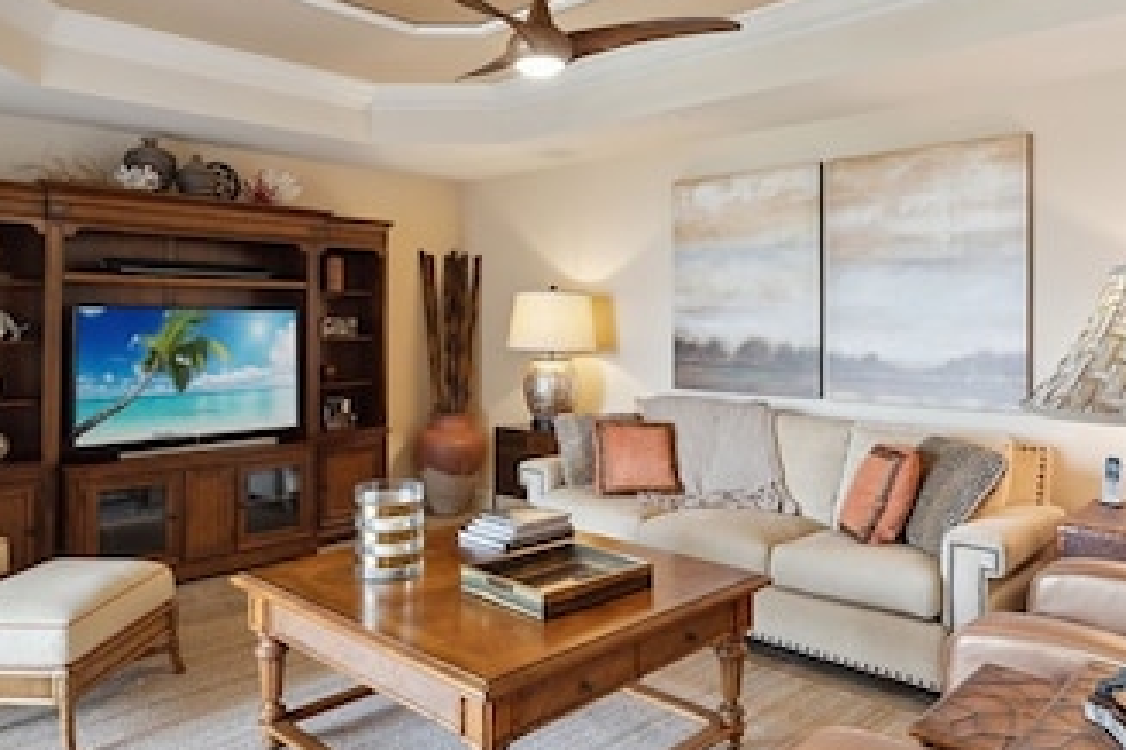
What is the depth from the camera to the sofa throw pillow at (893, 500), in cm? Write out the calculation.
Edges: (901, 446), (893, 543)
Actual size parallel to the image plane ≈ 36.7 cm
Apparent size = √((901 − 893)² + (543 − 446)²) = 97 px
Focal length ≈ 890 px
Distance = focal length × actual size / apparent size = 890 × 36.7 / 97 = 336.7 cm
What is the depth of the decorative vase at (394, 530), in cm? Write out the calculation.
Edges: (390, 480), (390, 581)
Actual size parallel to the image plane ≈ 29.4 cm
Apparent size = 581 − 480 = 101 px
Distance = focal length × actual size / apparent size = 890 × 29.4 / 101 = 259.1 cm
